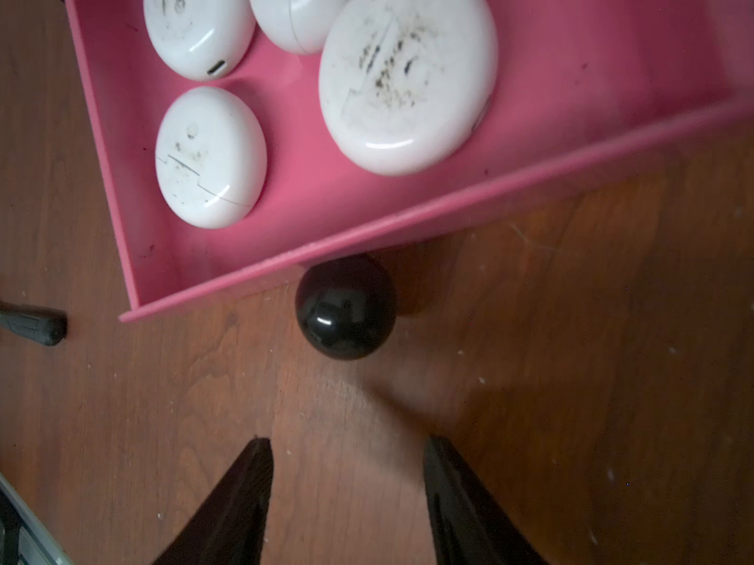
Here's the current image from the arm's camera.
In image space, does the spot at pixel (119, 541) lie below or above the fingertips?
below
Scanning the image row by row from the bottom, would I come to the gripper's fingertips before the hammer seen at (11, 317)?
yes
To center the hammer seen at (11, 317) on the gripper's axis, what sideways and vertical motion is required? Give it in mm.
258 mm to the left, then 43 mm down
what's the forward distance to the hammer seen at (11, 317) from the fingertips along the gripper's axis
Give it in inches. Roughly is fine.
~5 in
